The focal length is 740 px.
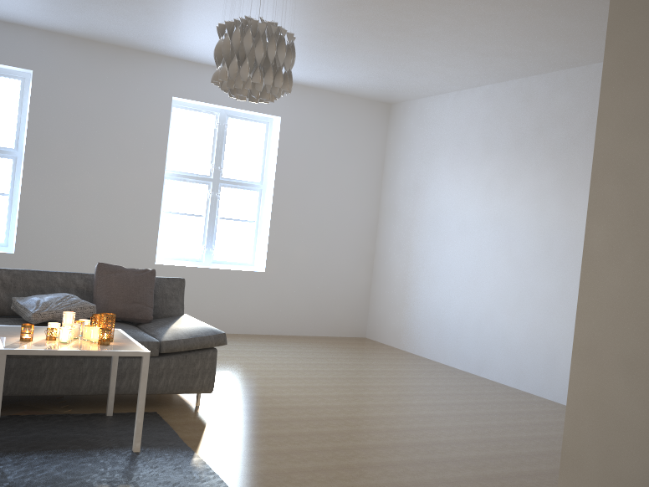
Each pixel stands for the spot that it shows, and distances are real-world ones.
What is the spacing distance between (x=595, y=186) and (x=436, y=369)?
6.40 m

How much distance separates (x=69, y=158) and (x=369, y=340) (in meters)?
3.80

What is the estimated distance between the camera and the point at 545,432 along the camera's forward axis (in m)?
4.94

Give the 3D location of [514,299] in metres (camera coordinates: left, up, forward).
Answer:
(-1.70, -0.50, 6.56)

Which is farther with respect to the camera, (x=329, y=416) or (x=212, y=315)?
(x=212, y=315)

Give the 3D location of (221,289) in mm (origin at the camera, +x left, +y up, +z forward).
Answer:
(1098, -486, 7980)

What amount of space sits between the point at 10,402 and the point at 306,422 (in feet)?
5.71

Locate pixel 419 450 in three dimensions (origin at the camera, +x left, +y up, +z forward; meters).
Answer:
(-0.54, -1.18, 4.21)

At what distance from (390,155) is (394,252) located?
3.84 feet

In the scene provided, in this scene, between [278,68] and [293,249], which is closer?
[278,68]

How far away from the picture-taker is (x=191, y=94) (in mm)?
7719

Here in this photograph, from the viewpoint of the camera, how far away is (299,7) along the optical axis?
5.40 m

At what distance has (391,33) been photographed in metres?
5.79

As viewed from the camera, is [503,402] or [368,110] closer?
[503,402]

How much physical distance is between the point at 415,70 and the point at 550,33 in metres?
1.81

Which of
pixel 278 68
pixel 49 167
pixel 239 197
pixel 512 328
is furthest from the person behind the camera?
pixel 239 197

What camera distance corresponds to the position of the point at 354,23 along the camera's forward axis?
18.4 feet

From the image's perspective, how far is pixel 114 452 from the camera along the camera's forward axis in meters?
3.68

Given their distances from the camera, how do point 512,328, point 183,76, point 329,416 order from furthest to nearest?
1. point 183,76
2. point 512,328
3. point 329,416

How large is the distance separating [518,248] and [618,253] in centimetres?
596

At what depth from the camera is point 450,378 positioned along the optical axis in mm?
6623

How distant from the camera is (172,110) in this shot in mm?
7892

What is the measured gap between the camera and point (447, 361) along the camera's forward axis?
7.37 metres
